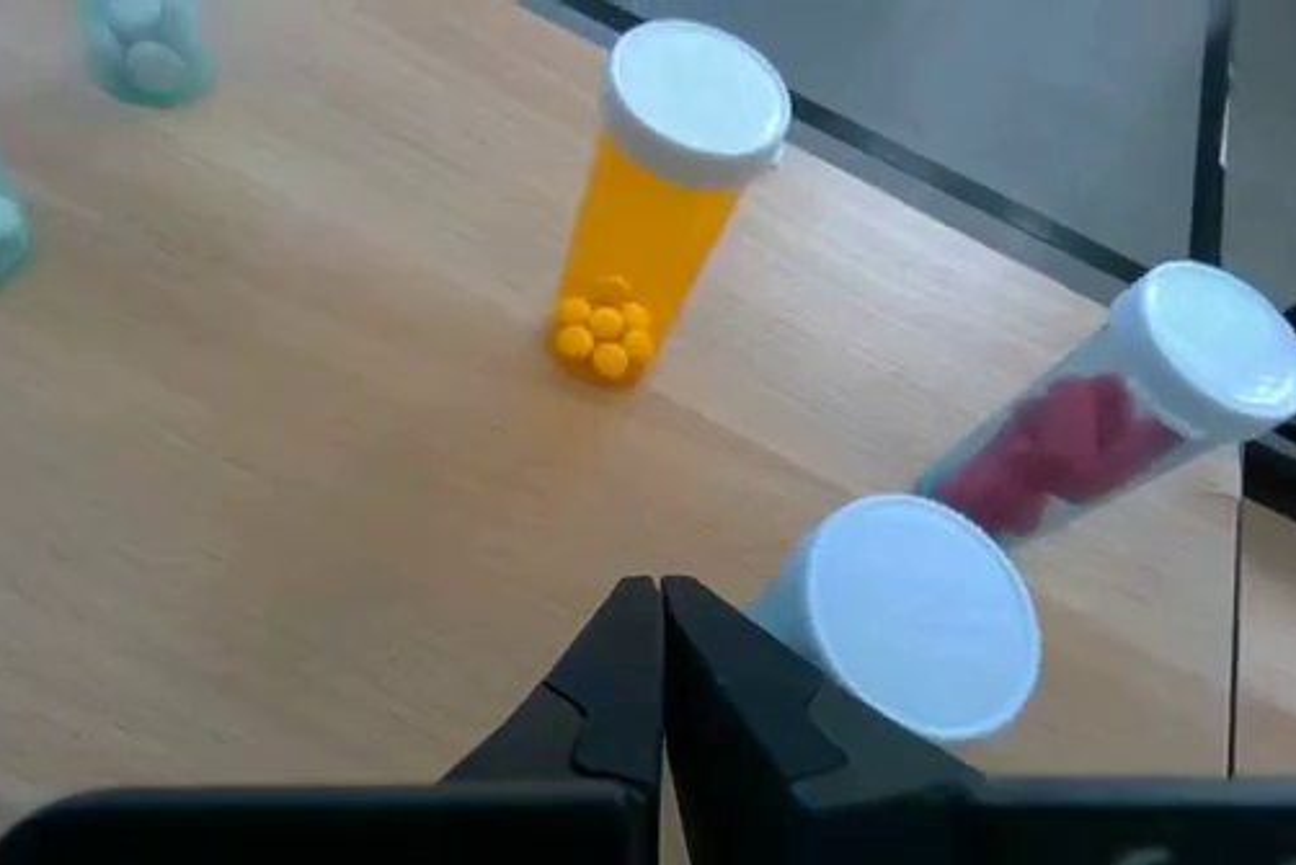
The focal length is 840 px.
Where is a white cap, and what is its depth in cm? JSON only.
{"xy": [695, 101], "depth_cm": 11.2}
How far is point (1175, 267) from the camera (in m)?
0.119
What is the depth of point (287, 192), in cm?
16.8
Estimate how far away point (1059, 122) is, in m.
1.447
